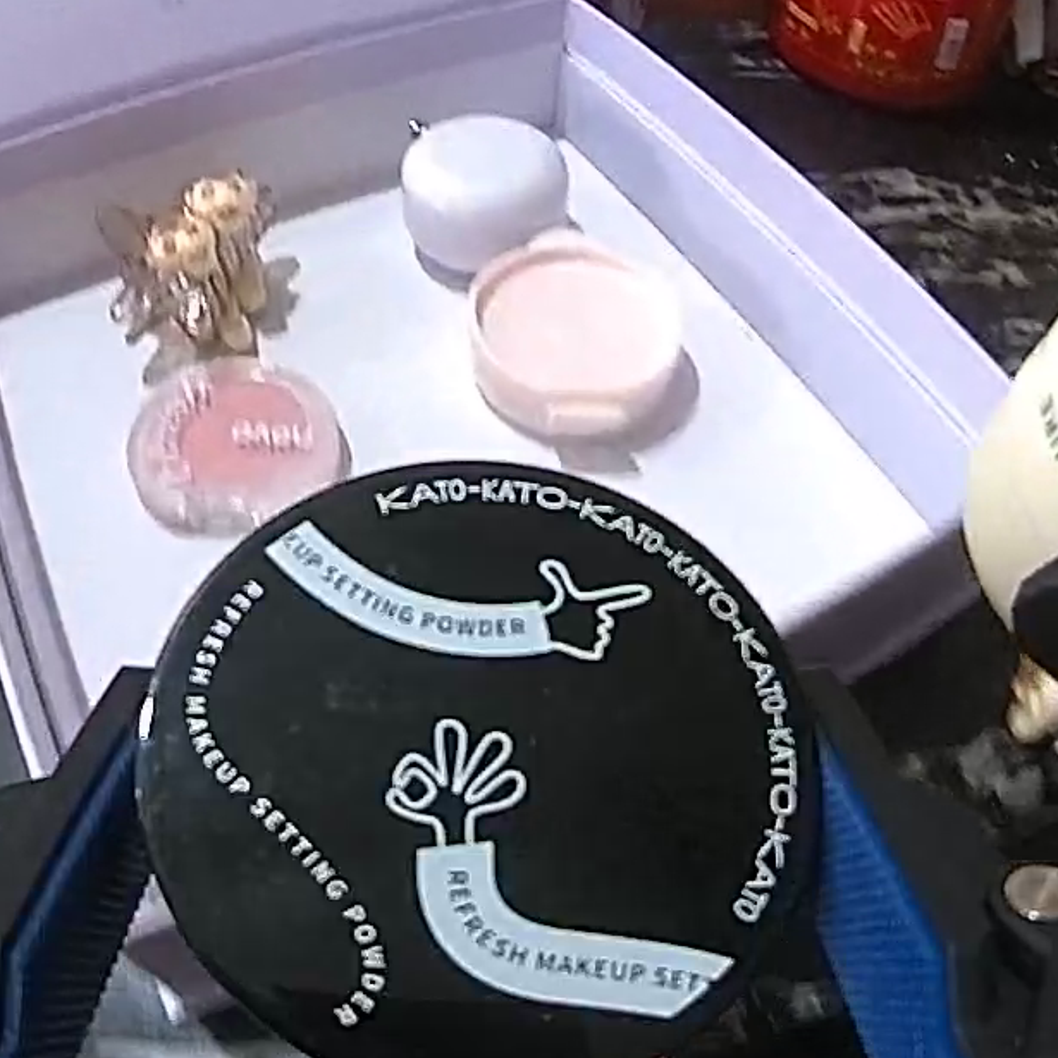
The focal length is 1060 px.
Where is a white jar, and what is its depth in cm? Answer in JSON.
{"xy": [484, 178], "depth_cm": 29.8}
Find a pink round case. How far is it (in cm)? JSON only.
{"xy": [575, 341], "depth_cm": 27.6}
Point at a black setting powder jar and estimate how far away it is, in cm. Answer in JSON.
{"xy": [475, 776], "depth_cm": 9.3}
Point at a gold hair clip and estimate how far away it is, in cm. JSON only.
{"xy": [196, 272], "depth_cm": 27.2}
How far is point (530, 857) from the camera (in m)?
0.089
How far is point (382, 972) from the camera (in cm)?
8.1
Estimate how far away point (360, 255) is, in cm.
32.7
